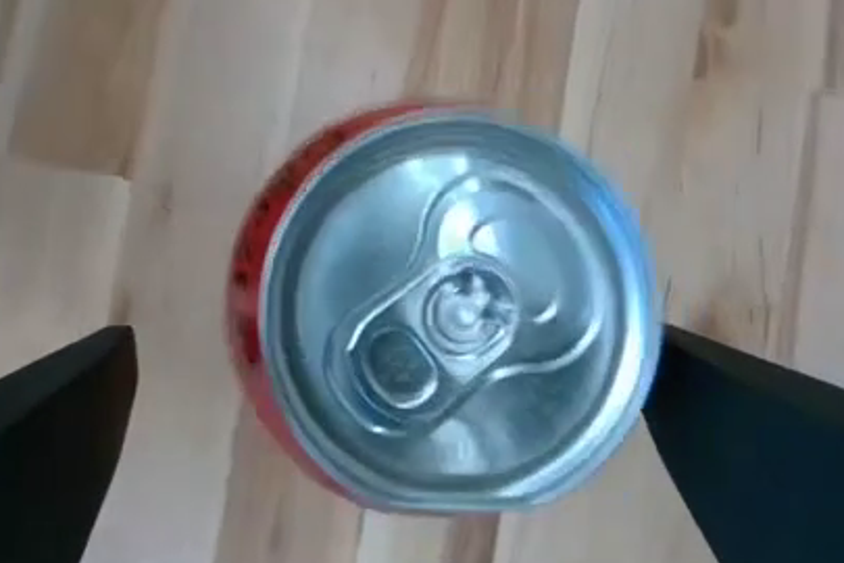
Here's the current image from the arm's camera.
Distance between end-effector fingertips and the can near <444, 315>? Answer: 24 mm
